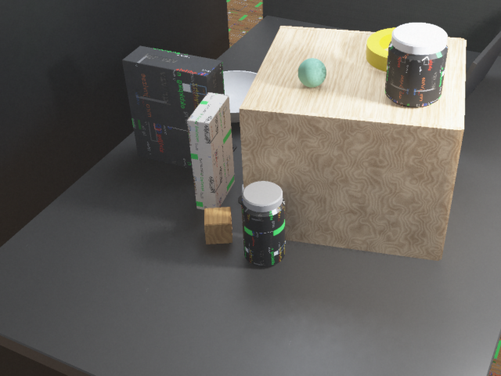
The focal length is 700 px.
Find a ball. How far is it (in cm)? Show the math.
Pixel: (311, 72)
Edge pixels: (301, 82), (322, 62)
Apparent span = √((322 - 301)² + (82 - 62)²) = 29 px
True span ≈ 4.2 cm
Distance = focal length × true span / apparent span = 700 × 4.2 / 29 = 101.4 cm
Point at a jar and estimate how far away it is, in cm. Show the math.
Pixel: (263, 223)
Edge pixels: (263, 181), (263, 266)
Apparent span = 266 - 181 = 85 px
True span ≈ 13.4 cm
Distance = focal length × true span / apparent span = 700 × 13.4 / 85 = 110.4 cm
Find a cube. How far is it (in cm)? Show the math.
Pixel: (218, 225)
Edge pixels: (217, 207), (219, 243)
Apparent span = √((219 - 217)² + (243 - 207)²) = 36 px
True span ≈ 5.8 cm
Distance = focal length × true span / apparent span = 700 × 5.8 / 36 = 112.8 cm
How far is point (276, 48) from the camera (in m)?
1.153
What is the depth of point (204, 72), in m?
1.173
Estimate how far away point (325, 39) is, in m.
1.173
